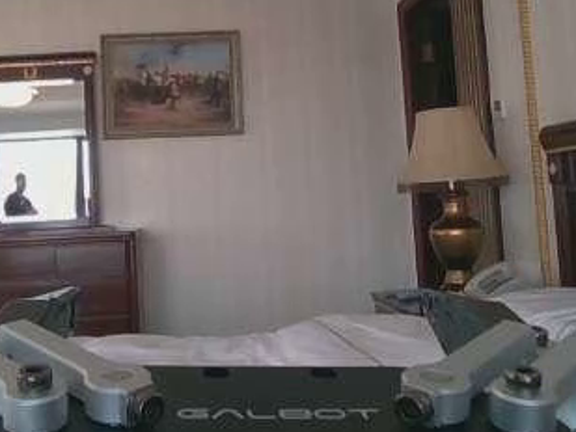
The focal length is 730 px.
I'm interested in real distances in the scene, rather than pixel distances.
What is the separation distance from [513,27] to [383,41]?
1.470 meters

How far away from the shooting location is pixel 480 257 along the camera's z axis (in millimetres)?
3097

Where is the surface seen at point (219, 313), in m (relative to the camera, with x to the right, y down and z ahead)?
(-0.384, 0.530, 4.071)

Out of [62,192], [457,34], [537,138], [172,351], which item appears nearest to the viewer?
[172,351]

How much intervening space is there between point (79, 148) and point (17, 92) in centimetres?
46.3

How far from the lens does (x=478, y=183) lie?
2.828 m

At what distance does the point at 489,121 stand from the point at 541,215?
0.556m

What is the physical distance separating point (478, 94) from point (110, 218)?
6.706 ft

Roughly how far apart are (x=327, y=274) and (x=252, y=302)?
0.441m

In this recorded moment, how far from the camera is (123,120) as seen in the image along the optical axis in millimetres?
3980

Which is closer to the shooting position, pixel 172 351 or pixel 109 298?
pixel 172 351

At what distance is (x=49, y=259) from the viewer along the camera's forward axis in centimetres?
349.3

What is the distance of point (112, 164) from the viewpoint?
398.3cm

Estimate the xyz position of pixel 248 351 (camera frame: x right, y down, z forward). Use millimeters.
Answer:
(-106, 351, 1963)

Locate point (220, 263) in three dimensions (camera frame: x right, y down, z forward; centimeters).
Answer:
(-37.5, 25.7, 407.1)

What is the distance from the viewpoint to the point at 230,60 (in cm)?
406.2

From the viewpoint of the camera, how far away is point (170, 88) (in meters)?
4.015

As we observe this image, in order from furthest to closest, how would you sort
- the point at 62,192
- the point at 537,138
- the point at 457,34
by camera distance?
the point at 62,192
the point at 457,34
the point at 537,138

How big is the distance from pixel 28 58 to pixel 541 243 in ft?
9.023

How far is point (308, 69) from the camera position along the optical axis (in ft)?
13.546

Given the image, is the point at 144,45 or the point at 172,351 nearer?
the point at 172,351

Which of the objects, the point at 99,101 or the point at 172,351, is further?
the point at 99,101

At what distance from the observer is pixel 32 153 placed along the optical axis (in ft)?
12.760
